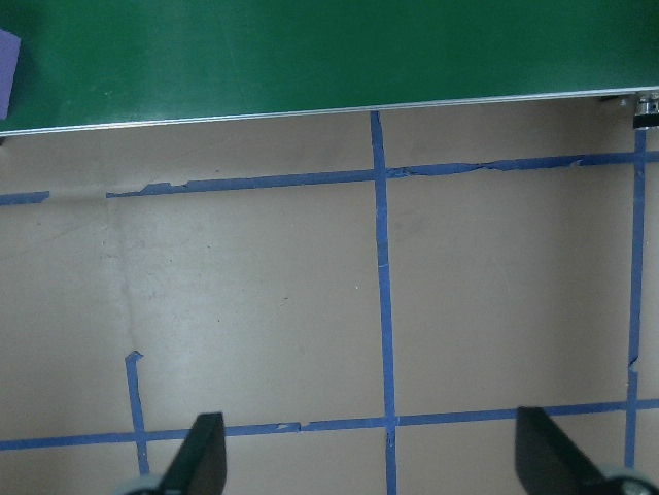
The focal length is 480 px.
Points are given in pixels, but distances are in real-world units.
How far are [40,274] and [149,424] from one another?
0.178 metres

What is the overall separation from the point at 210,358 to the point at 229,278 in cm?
8.1

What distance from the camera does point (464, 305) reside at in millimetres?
454

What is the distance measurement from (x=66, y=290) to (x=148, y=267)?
8.2 centimetres

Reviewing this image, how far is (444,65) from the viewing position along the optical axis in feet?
1.155

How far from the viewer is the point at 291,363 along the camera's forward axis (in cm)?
46.2

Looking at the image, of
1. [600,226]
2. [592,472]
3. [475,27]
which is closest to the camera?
[592,472]

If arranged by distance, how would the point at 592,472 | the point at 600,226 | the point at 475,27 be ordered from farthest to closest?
the point at 600,226 → the point at 475,27 → the point at 592,472

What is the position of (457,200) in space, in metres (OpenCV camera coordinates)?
(0.115, -0.043, 0.440)

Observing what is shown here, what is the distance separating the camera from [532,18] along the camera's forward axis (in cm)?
34.9

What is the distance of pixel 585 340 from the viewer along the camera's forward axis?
1.510 feet

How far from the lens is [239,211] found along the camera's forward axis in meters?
0.440

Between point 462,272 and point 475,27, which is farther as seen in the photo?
point 462,272

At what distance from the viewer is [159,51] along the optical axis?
1.154 ft

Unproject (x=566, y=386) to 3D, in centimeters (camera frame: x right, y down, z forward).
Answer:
(22.9, 13.7, 46.7)

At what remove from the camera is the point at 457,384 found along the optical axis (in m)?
0.466

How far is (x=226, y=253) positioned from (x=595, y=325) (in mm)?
360

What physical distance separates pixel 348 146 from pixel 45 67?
0.245 m

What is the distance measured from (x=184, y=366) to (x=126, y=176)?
0.187 m

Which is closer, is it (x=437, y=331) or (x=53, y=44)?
(x=53, y=44)

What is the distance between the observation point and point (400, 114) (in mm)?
428

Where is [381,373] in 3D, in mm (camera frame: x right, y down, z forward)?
(46, 124, 464)

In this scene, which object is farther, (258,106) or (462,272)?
(462,272)
